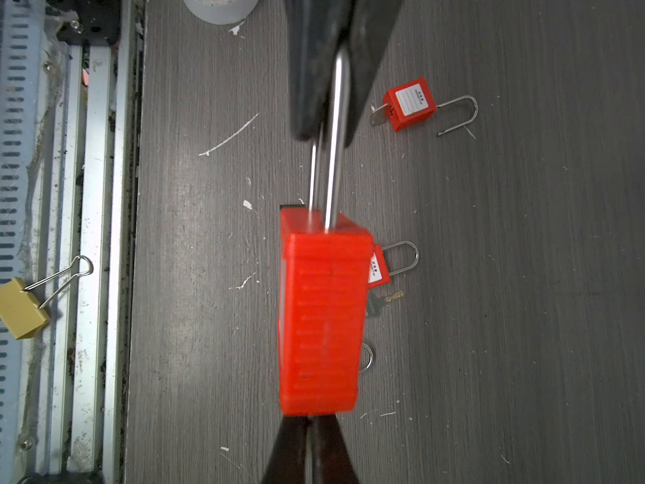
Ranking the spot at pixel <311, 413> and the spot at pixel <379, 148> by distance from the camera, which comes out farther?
spot at pixel <379, 148>
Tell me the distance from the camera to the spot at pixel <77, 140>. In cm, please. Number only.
27.8
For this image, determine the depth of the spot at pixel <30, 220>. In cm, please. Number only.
26.1
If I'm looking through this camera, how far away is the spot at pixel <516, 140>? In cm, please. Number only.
33.8
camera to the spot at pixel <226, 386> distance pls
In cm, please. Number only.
27.4
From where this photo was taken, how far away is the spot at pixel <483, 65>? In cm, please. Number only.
34.2
